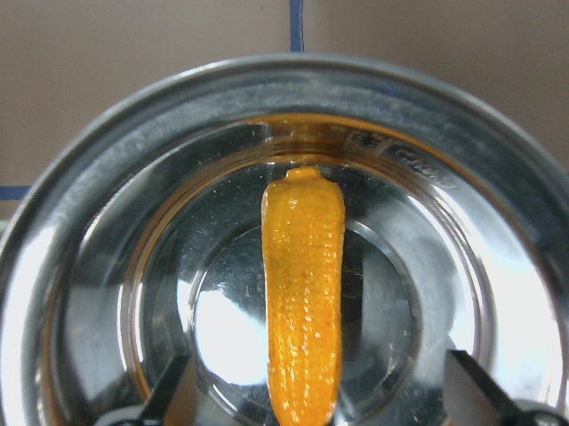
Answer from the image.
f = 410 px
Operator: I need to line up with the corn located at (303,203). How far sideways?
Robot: 4 mm left.
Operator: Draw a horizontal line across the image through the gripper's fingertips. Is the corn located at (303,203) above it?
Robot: Yes.
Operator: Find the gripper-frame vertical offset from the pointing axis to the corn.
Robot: 59 mm up.
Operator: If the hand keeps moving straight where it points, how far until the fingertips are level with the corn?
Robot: About 51 mm.
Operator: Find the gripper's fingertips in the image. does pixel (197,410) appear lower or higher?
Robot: Lower.
